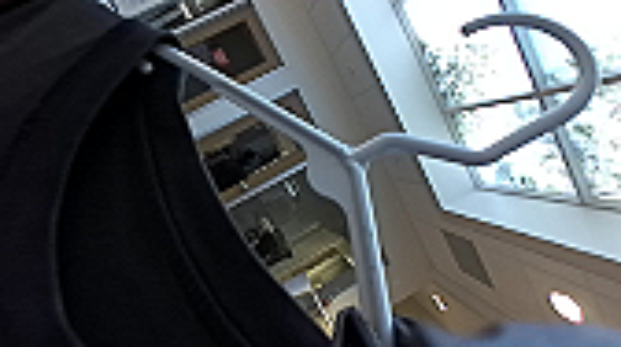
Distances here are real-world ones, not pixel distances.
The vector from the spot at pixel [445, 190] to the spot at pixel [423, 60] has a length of 144 centimeters.
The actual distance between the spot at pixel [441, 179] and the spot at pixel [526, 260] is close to 121 centimeters.
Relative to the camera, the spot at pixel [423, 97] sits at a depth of 355 centimeters.
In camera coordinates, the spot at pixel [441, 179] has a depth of 375 centimeters.
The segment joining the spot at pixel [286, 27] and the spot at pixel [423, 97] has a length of 183 centimeters.
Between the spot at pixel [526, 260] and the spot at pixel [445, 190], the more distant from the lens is the spot at pixel [445, 190].
